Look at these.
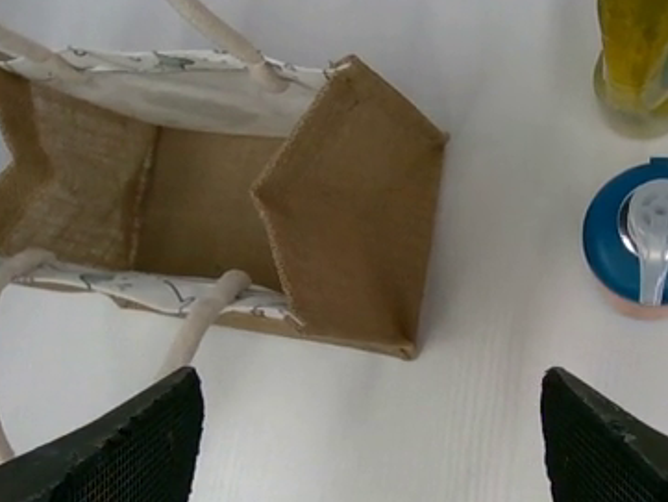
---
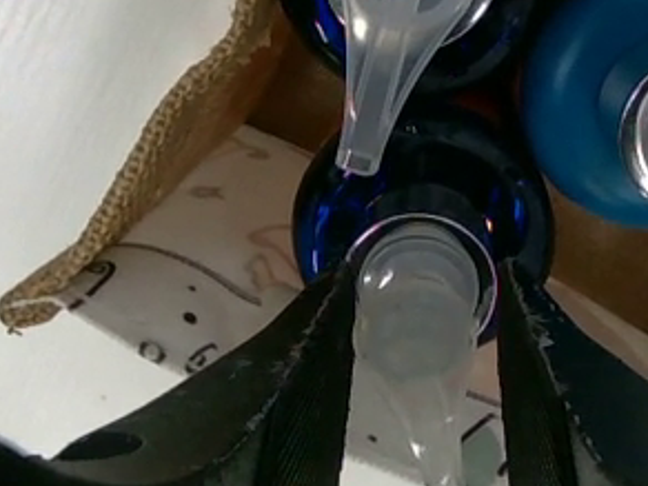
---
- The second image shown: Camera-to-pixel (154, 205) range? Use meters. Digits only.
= 0.194
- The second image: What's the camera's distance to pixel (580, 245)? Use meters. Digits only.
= 0.310
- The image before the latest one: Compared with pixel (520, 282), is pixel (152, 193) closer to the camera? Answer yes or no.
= no
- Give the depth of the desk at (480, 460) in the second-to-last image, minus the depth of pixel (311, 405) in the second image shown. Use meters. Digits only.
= 0.313
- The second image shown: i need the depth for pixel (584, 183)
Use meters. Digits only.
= 0.164
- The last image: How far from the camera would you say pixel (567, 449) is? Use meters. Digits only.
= 0.076
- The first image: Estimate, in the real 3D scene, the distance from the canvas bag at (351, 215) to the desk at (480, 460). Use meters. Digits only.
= 0.163
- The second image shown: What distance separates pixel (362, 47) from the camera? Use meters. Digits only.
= 0.123
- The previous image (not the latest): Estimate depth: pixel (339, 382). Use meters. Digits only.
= 0.454
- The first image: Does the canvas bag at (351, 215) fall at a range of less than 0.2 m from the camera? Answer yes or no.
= no
